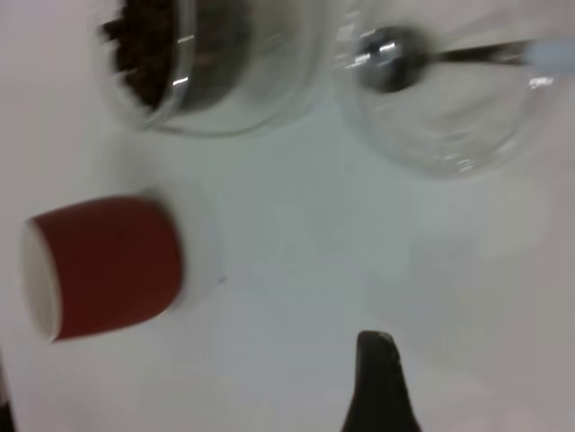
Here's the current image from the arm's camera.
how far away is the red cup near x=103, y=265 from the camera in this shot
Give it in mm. Around 346 millimeters
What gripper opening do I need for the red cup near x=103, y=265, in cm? Around 11.4 centimeters
